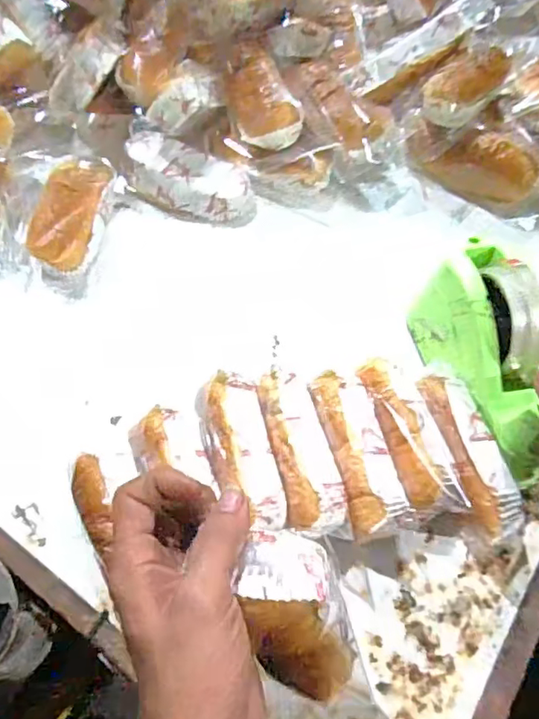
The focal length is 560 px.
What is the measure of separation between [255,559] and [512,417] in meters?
0.267

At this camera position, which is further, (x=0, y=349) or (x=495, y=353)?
(x=0, y=349)

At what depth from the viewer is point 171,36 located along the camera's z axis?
626mm

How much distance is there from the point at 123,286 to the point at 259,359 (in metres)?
0.157

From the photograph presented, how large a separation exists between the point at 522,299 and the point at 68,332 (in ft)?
1.311

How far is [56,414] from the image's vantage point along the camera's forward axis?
0.496m

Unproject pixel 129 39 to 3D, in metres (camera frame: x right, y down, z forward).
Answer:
(-0.148, -0.340, 0.593)

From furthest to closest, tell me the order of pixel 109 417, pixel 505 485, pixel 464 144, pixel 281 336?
pixel 464 144, pixel 281 336, pixel 109 417, pixel 505 485

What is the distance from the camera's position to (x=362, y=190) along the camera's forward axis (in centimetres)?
63.0

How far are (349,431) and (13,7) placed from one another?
58.2 cm

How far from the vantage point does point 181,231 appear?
0.594m

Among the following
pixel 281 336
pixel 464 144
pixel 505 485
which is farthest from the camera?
pixel 464 144

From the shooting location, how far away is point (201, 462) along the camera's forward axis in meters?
0.426

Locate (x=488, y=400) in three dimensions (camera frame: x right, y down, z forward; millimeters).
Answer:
(175, 33, 447)

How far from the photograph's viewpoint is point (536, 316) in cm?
42.5

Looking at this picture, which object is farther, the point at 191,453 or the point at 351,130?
the point at 351,130

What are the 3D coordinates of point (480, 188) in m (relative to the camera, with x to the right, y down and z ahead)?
(0.232, -0.188, 0.614)

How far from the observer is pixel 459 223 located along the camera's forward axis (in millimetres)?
617

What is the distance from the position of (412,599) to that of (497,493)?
10.8 centimetres

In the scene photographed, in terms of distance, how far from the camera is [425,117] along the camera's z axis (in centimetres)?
61.1

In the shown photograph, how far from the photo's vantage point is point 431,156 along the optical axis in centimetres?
62.6

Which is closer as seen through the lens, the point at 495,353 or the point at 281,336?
the point at 495,353

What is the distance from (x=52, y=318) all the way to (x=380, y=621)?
0.397m
